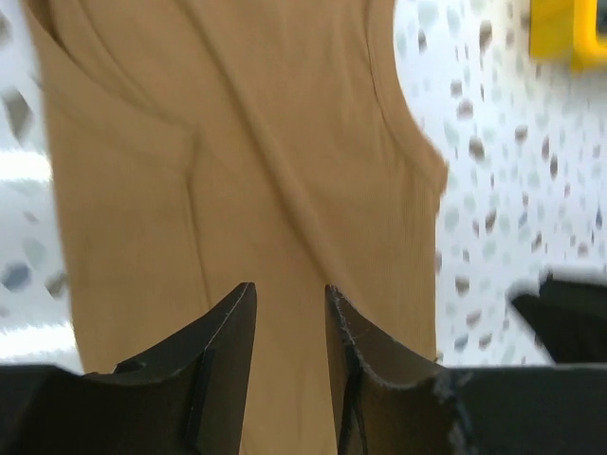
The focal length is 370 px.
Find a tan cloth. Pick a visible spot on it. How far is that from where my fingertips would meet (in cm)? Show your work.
Where the fingertips would meet: at (289, 291), depth ~ 14.8 cm
Tan cloth: at (237, 141), depth ~ 25.1 cm
Forward = object depth - fingertip depth = 25.1 - 14.8 = 10.3 cm
Right of the fingertips ~ -4.1 cm
Down from the fingertips ~ -8.5 cm
Total distance = sqrt(forward**2 + right**2 + down**2) = sqrt(10.3**2 + (-4.1)**2 + (-8.5)**2) = 14.0 cm
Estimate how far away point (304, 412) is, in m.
0.287
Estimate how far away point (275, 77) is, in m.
0.257
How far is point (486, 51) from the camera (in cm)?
33.6
